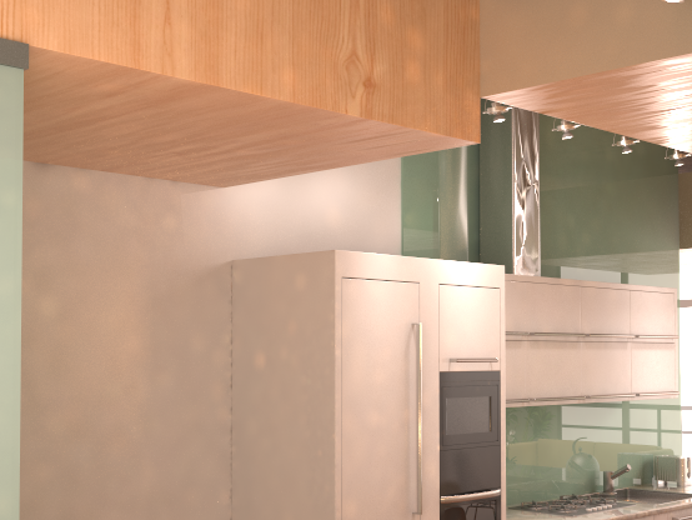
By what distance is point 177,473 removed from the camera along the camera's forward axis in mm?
5018

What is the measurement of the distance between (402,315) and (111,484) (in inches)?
58.7

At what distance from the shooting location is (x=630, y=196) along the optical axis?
7.78 meters

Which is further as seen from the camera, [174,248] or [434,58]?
[174,248]

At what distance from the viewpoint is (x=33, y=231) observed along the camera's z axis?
4612mm

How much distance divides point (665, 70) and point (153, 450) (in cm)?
273

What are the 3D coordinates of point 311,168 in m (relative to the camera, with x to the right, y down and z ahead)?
(-0.14, -0.39, 4.75)

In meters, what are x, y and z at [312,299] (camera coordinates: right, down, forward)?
(-0.15, 0.18, 4.88)

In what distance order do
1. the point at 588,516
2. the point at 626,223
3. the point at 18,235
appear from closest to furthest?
1. the point at 18,235
2. the point at 588,516
3. the point at 626,223

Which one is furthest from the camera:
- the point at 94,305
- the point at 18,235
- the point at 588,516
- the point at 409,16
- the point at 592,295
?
the point at 592,295

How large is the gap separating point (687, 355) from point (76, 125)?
10413 mm

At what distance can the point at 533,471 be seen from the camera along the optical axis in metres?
6.83

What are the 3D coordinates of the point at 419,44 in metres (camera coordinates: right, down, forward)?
(0.26, -0.77, 3.97)

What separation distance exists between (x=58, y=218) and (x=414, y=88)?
1693 millimetres

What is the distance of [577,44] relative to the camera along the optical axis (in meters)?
3.88

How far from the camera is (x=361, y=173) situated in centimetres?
596

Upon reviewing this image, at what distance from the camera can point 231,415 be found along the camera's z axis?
5.25 meters

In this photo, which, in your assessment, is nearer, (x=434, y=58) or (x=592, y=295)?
(x=434, y=58)

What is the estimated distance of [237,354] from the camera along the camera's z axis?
206 inches

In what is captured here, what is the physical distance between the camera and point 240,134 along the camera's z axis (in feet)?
13.3

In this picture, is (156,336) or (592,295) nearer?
(156,336)

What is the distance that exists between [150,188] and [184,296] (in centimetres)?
52

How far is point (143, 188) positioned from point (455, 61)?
164cm
